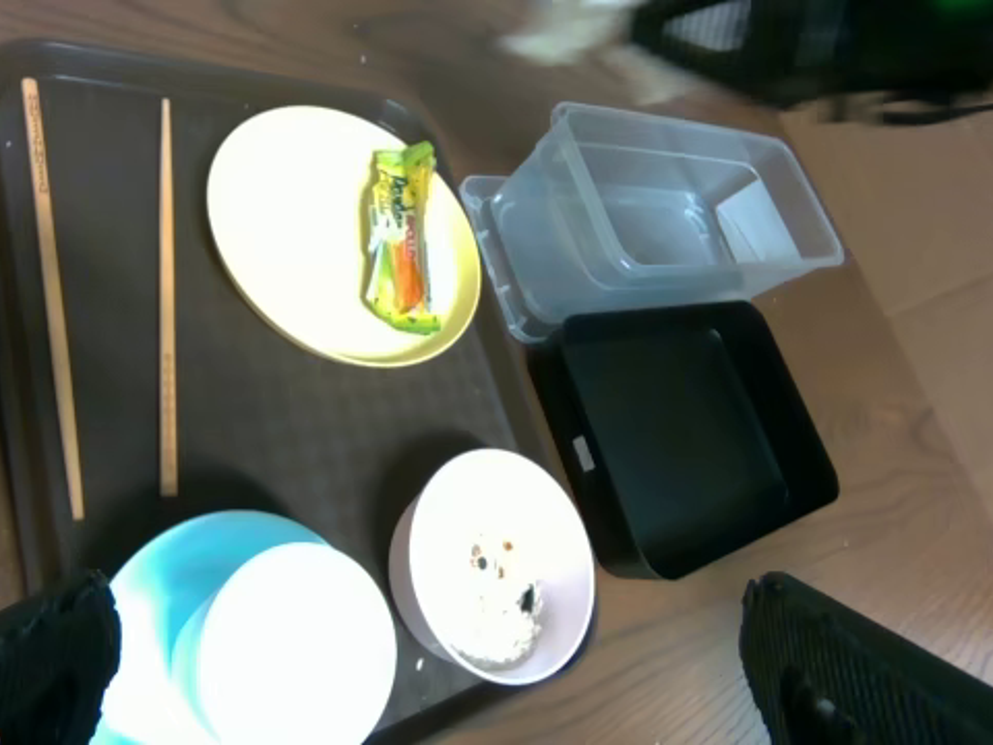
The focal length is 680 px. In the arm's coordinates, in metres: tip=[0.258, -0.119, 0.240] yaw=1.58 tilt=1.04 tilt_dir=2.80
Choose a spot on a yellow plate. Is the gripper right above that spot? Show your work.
Yellow plate: pixel (292, 164)
Where the gripper would land: (138, 680)
Gap right in the picture ≈ 0.039 m
Gap up in the picture ≈ 0.307 m
Picture right, in the arm's axes = (cos(yaw), sin(yaw)) = (cos(1.58), sin(1.58)) = (-0.009, 1.000)
Picture up, in the arm's axes = (-sin(yaw), cos(yaw)) = (-1.000, -0.009)
Move = gap right × picture right + gap up × picture up = 0.039 × (-0.009, 1.000) + 0.307 × (-1.000, -0.009) = (-0.307, 0.036) m
Target = tip + move = (0.258, -0.119) + (-0.307, 0.036) = (-0.049, -0.083) m
Distance to move = √((-0.307)² + 0.036²) = 0.309 m
Lined up (within 0.02 m)? 0.309 ≥ 0.02, so no
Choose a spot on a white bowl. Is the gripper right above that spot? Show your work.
White bowl: pixel (491, 495)
Where the gripper would land: (138, 680)
Gap right in the picture ≈ 0.187 m
Gap up in the picture ≈ 0.112 m
Picture right, in the arm's axes = (cos(yaw), sin(yaw)) = (cos(1.58), sin(1.58)) = (-0.009, 1.000)
Picture up, in the arm's axes = (-sin(yaw), cos(yaw)) = (-1.000, -0.009)
Move = gap right × picture right + gap up × picture up = 0.187 × (-0.009, 1.000) + 0.112 × (-1.000, -0.009) = (-0.114, 0.186) m
Target = tip + move = (0.258, -0.119) + (-0.114, 0.186) = (0.144, 0.067) m
Distance to move = √((-0.114)² + 0.186²) = 0.218 m
Lined up (within 0.02 m)? 0.218 ≥ 0.02, so no
